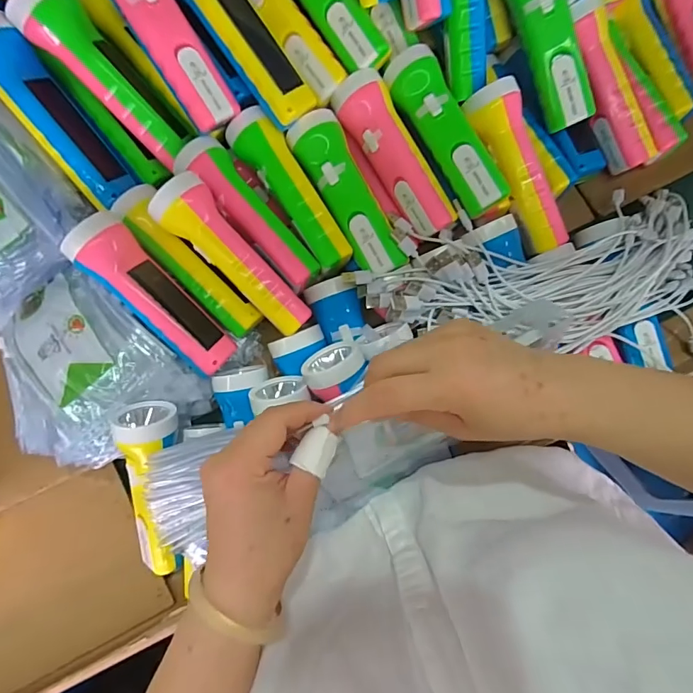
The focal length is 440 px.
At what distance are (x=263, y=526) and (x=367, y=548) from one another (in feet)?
0.435

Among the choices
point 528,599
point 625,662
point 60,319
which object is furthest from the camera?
point 60,319

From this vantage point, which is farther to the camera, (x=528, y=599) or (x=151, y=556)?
(x=151, y=556)

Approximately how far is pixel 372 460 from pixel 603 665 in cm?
17.8

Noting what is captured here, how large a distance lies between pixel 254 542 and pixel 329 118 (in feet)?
1.190

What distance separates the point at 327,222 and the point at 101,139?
8.60 inches

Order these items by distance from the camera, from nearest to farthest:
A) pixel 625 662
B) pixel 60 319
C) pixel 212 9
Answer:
pixel 625 662 < pixel 212 9 < pixel 60 319

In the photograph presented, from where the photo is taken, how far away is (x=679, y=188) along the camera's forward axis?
489 mm

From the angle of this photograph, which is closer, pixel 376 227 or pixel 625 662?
pixel 625 662

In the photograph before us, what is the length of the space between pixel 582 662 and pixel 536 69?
0.461m

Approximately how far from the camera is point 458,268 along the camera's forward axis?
38.5 cm

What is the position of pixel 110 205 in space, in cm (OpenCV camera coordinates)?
(-21.1, -12.6, 38.9)

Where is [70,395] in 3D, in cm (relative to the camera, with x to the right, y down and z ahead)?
(-25.7, 4.5, 40.8)

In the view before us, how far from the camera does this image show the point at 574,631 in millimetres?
203

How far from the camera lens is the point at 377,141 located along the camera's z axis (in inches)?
16.07

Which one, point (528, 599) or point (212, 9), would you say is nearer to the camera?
point (528, 599)

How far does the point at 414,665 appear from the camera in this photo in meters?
0.224

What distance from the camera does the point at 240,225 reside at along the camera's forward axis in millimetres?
402

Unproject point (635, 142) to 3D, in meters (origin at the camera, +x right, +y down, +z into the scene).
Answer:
(0.284, -0.200, 0.429)

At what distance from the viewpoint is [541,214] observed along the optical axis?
41.3 cm

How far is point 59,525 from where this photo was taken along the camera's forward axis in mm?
449

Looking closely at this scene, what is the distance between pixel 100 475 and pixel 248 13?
459 mm

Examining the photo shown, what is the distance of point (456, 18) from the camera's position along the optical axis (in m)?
0.386
